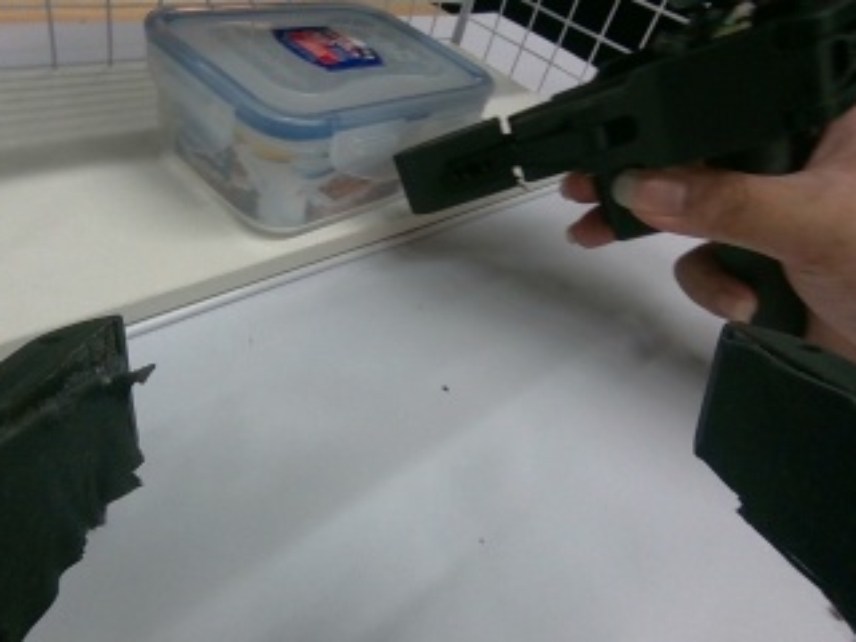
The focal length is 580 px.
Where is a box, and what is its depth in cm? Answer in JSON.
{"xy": [303, 86], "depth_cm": 20.1}
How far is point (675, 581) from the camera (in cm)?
17.2
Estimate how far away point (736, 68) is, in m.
0.153
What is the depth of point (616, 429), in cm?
21.1
